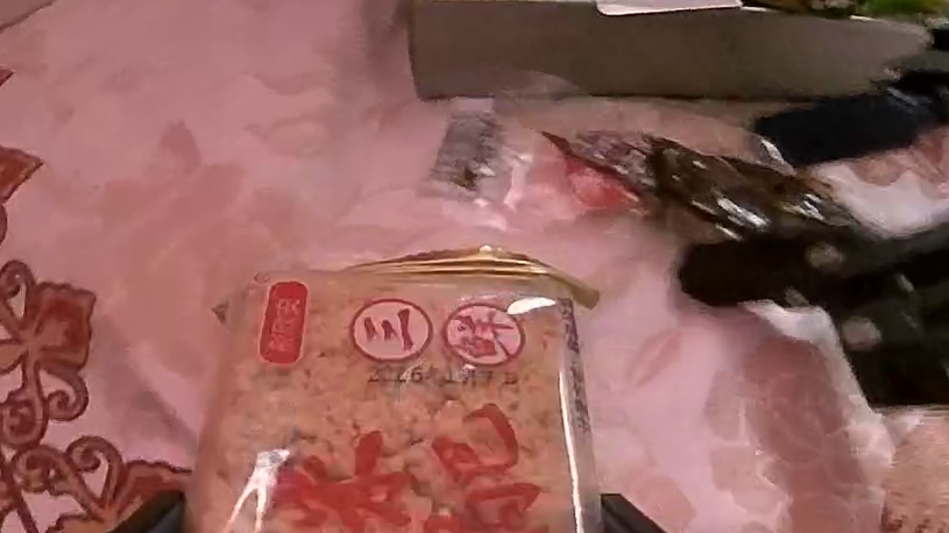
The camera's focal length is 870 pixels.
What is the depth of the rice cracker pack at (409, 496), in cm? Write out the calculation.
Actual size ≈ 6.9 cm
Endpoints: (188, 495), (598, 498)
Size in pixels = √((598 − 188)² + (498 − 495)²) = 410 px
Distance from the camera = focal length × actual size ÷ size in pixels = 870 × 6.9 ÷ 410 = 14.6 cm
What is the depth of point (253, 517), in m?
0.138
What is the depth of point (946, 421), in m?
0.182
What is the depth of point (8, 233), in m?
0.200
